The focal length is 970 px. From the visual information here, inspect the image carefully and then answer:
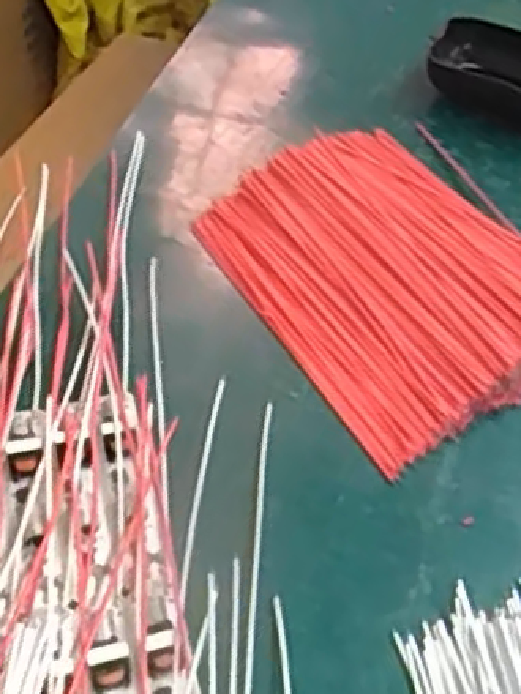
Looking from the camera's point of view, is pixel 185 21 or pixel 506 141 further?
pixel 185 21

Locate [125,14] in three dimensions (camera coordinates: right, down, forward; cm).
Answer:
(-19.6, -48.8, 143.5)

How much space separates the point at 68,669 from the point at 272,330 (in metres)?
0.149

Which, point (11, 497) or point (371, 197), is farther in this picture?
point (371, 197)

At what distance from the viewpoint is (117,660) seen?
277mm

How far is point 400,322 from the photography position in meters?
0.369

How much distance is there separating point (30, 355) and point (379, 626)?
157 millimetres

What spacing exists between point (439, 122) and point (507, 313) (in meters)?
0.147

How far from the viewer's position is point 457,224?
40.3 centimetres

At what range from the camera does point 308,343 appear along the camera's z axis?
372 millimetres

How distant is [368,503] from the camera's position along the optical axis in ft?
1.070

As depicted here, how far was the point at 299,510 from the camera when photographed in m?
0.323

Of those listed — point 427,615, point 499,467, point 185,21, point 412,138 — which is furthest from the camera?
point 185,21

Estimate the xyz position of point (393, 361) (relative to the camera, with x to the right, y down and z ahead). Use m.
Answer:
(0.050, 0.006, 0.361)

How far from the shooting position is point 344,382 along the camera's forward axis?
14.09 inches

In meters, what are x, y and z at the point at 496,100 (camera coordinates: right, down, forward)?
(0.119, -0.125, 0.475)

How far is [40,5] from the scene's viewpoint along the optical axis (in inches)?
54.52

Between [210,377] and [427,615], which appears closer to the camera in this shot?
[427,615]

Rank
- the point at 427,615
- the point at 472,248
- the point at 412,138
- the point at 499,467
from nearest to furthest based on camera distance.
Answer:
the point at 427,615 → the point at 499,467 → the point at 472,248 → the point at 412,138

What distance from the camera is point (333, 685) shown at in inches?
11.16

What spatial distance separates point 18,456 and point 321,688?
0.394 ft

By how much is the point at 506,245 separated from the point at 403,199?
0.049 m

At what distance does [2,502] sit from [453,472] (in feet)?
0.487
